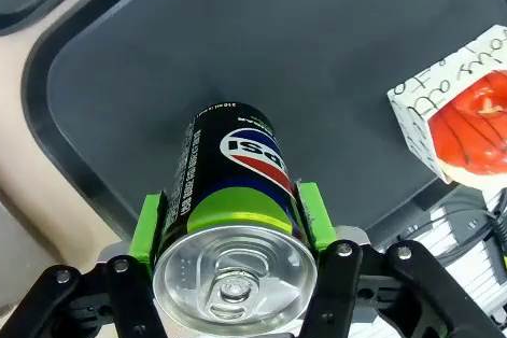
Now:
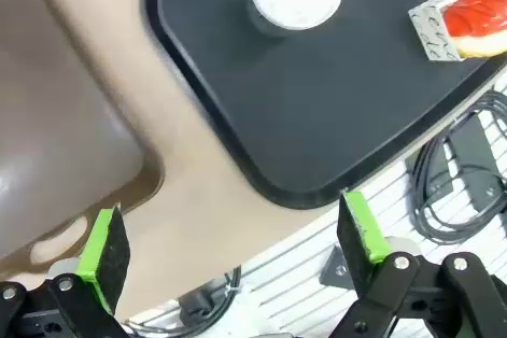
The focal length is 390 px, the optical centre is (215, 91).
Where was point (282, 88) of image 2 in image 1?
hidden
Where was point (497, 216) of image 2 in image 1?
[480, 243]
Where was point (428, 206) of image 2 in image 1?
hidden
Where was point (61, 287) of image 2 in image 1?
on the gripper
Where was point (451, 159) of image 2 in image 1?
hidden
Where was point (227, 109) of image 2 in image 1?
hidden
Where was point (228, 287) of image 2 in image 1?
hidden
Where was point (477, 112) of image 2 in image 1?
hidden
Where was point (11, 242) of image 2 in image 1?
out of view
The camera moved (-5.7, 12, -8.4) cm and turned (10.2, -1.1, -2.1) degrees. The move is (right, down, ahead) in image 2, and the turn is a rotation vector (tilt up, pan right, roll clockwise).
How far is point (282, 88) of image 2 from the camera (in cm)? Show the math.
Same point in image 1: hidden, so can't triangulate
Depth ≈ 33.0 cm
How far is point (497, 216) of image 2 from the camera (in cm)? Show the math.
Same point in image 1: (480, 243)
Lens distortion: too large to triangulate
Depth ≈ 49.5 cm
